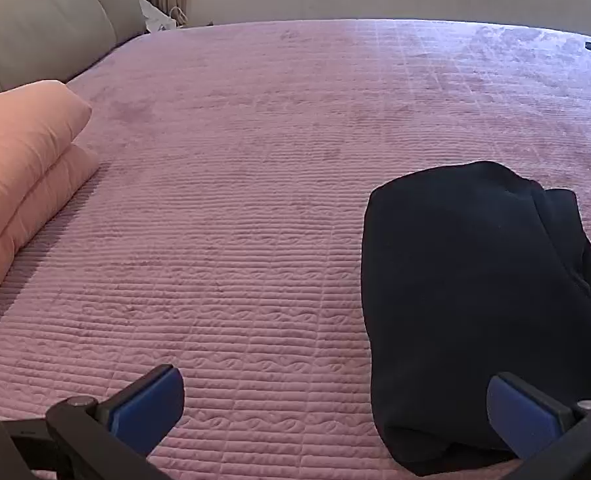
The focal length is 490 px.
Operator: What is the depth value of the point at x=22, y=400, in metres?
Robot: 0.416 m.
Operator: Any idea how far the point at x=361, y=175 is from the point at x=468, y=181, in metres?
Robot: 0.228 m.
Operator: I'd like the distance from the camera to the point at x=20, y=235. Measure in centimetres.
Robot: 59.9 cm.
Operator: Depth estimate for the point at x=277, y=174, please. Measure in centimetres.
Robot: 71.6 cm.
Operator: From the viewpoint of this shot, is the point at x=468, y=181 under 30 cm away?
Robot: No.
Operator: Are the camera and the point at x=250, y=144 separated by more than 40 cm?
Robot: Yes.
